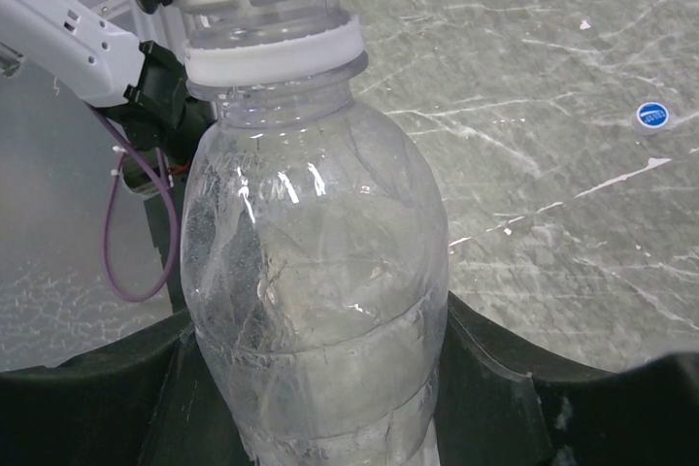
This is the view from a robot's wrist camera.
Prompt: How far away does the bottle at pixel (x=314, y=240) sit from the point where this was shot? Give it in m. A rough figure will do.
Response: The camera is 0.08 meters from the bottle at pixel (x=314, y=240).

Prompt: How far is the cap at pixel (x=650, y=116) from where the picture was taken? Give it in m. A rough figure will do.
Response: That's 0.42 meters.

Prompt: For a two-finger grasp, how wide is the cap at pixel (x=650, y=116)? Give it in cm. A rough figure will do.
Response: About 4 centimeters, judging by the image.

